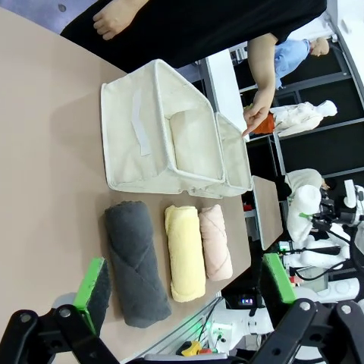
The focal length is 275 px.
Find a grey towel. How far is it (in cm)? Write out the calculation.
Pixel: (137, 262)
Edges: (112, 269), (156, 259)
Size in pixels = √((156 - 112)² + (269 - 259)²) = 45 px
Real size ≈ 7.5 cm
Distance = focal length · real size / size in pixels = 275 · 7.5 / 45 = 45.8 cm
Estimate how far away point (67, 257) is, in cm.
37.1
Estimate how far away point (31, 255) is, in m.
0.318
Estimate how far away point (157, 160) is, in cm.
44.8
